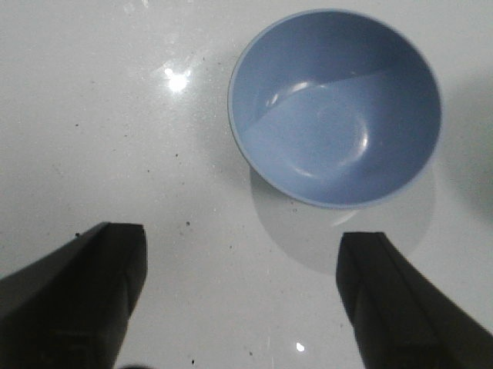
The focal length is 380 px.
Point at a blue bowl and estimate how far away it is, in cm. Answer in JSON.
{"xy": [334, 98], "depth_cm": 29.3}
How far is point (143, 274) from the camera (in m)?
0.111
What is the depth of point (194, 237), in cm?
26.9
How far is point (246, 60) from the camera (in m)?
0.251
